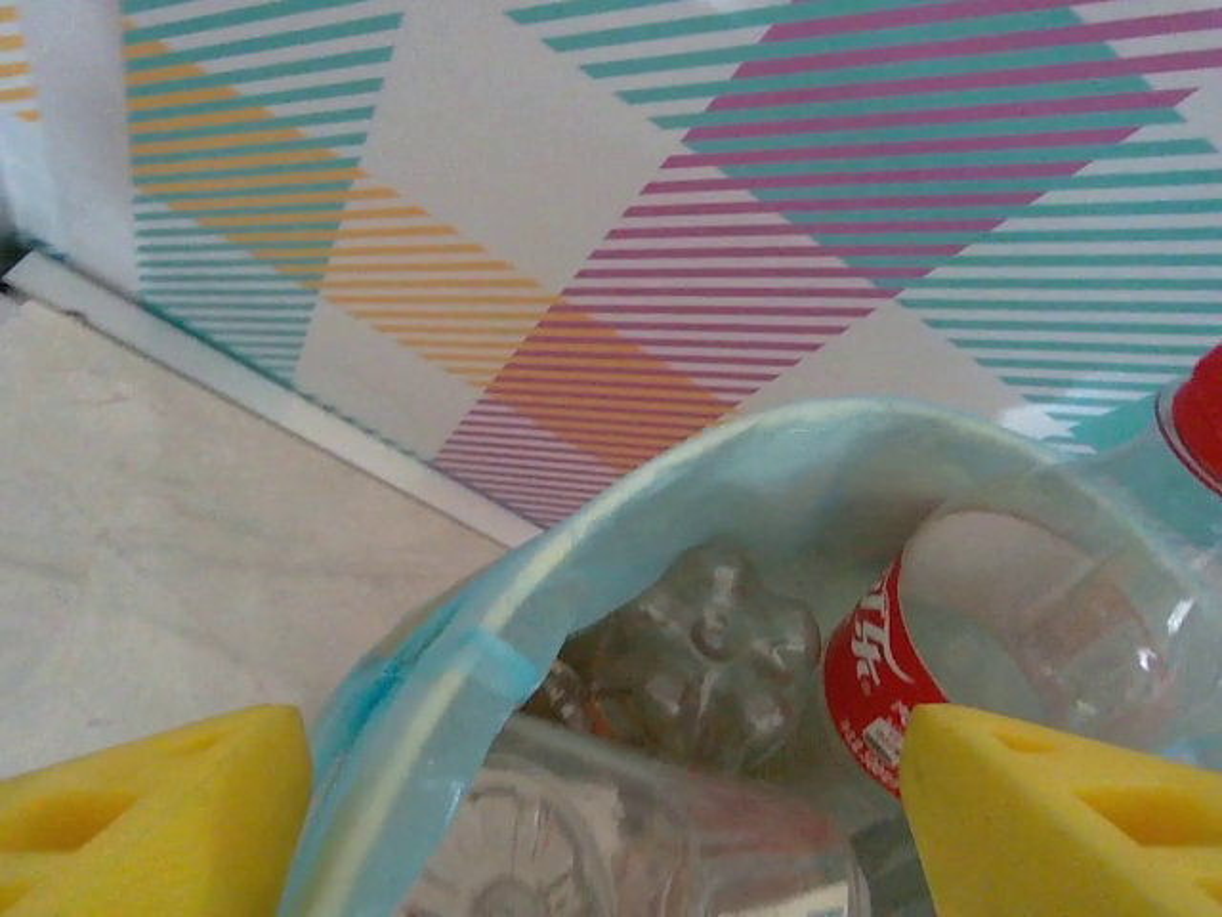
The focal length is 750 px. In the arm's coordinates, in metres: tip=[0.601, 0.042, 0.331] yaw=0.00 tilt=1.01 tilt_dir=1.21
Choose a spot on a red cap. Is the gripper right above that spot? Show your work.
Red cap: at (1198, 400)
Where the gripper would land: (269, 811)
Gap right in the image ≈ 0.083 m
Gap up in the image ≈ 0.050 m
Image right, in the arm's axes = (cos(yaw), sin(yaw)) = (cos(0.00), sin(0.00)) = (1.000, 0.000)
Image up, in the arm's axes = (-sin(yaw), cos(yaw)) = (0.000, 1.000)
Move = gap right × image right + gap up × image up = 0.083 × (1.000, 0.000) + 0.050 × (0.000, 1.000) = (0.083, 0.050) m
New position = tip + move = (0.601, 0.042) + (0.083, 0.050) = (0.684, 0.092) m
Length of the move = √(0.083² + 0.050²) = 0.097 m
Lined up (within 0.02 m)? 0.097 ≥ 0.02, so no
